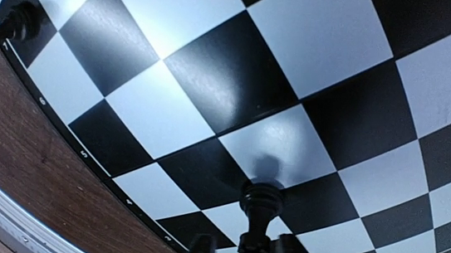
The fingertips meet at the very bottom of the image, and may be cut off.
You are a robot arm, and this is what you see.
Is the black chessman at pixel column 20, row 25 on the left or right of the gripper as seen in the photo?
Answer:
Left
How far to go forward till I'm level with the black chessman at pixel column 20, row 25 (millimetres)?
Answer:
24 millimetres
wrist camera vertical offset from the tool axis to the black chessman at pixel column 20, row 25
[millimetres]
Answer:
79 millimetres up
